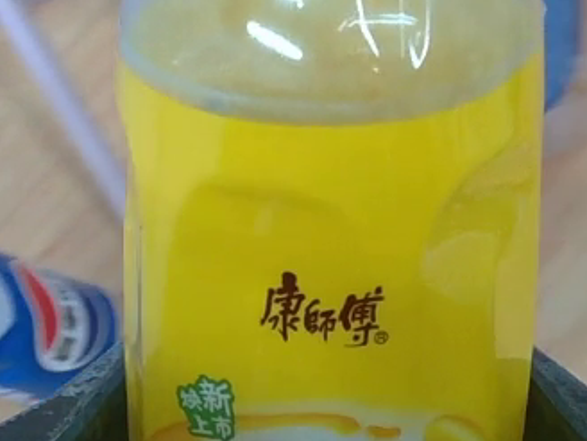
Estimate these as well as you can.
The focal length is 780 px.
Input: What is the Euclidean distance between the surface at (564, 233) and the surface at (315, 201)?
Output: 30.2 centimetres.
Input: the depth at the surface at (485, 246)?
Output: 9.0 centimetres.
Input: How far off is the surface at (564, 233) from whoever took this picture?
Output: 35.7 centimetres.
